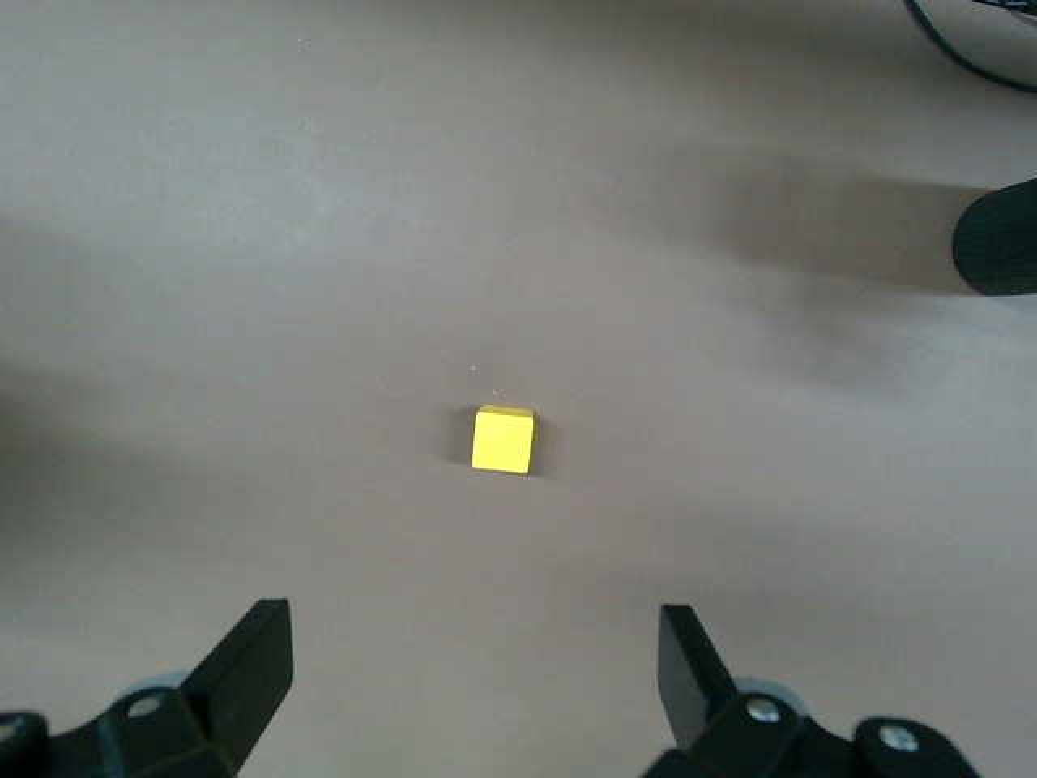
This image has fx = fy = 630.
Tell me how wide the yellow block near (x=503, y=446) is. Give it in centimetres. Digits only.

4.9

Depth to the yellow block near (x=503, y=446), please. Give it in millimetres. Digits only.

535

